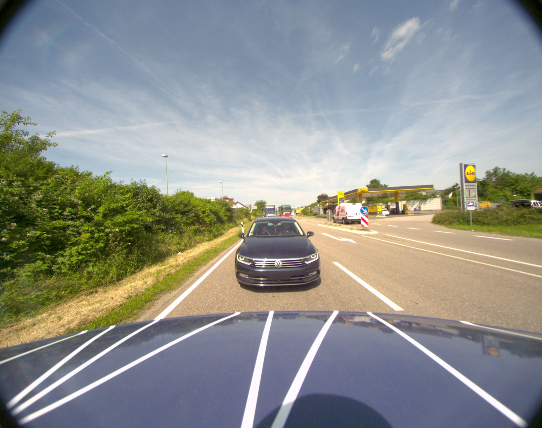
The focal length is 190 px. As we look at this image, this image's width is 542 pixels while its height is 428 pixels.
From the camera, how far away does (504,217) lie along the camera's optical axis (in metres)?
13.3

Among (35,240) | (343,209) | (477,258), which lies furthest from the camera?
(343,209)

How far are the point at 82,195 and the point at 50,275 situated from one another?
3000 mm

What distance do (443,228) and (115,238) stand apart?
21304 mm

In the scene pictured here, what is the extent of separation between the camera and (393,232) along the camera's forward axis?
13754mm

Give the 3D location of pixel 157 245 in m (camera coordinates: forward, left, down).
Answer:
(9.97, 5.99, 1.55)

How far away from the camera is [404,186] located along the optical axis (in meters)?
39.6

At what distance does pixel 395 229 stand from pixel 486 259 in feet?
33.4

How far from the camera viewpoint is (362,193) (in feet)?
134

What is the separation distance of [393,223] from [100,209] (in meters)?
25.3

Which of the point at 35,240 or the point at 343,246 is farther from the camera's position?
the point at 343,246

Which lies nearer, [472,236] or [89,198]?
[89,198]

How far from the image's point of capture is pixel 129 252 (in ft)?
24.1

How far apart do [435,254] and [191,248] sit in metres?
11.8

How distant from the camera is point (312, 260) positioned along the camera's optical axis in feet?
12.4

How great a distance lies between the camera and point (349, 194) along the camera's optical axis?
140ft

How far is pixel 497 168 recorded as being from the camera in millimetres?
56506

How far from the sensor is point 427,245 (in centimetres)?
882

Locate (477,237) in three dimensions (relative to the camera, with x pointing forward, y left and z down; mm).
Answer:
(10803, -11638, 1186)

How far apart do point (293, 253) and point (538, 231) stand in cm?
1630

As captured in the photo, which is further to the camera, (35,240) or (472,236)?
(472,236)

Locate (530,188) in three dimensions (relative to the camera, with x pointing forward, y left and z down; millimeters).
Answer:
(56190, -76404, -8084)

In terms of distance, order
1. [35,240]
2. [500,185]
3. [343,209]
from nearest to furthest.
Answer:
1. [35,240]
2. [343,209]
3. [500,185]
